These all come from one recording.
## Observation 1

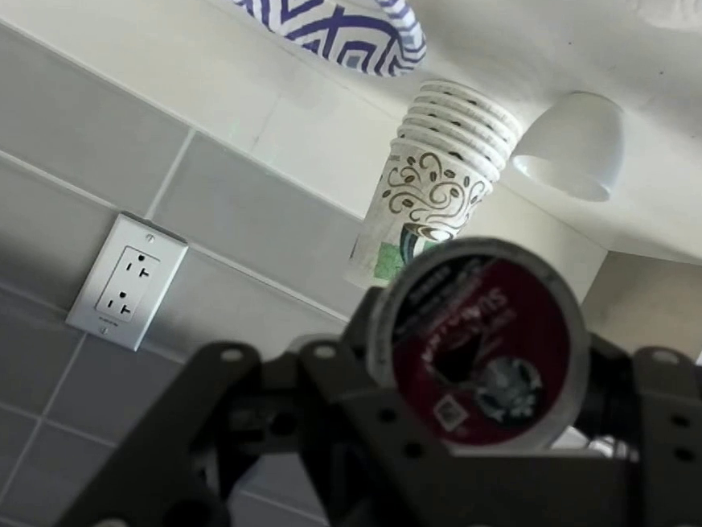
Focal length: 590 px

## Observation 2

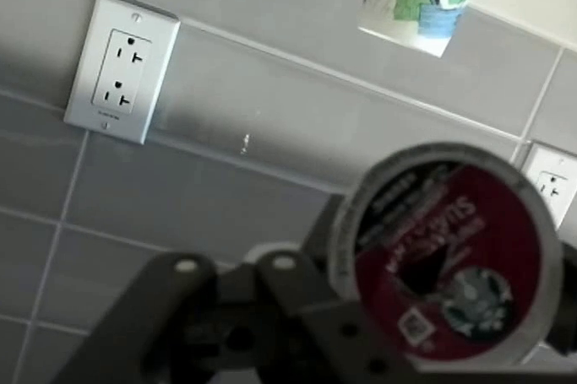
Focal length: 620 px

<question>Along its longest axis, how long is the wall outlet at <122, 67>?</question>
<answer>11.6 centimetres.</answer>
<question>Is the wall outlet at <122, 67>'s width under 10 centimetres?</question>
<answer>Yes.</answer>
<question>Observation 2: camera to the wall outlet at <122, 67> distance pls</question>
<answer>52.6 centimetres.</answer>
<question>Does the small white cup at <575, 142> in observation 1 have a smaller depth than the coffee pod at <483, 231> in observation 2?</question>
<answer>No.</answer>
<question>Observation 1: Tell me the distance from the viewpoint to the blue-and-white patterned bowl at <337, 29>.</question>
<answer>38.0 centimetres.</answer>
